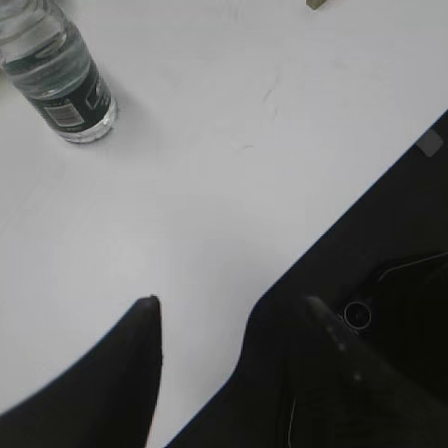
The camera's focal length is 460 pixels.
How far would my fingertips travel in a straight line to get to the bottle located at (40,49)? 242 mm
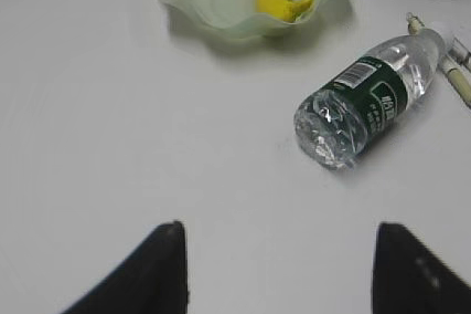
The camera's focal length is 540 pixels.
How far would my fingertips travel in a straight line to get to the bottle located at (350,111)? 296 mm
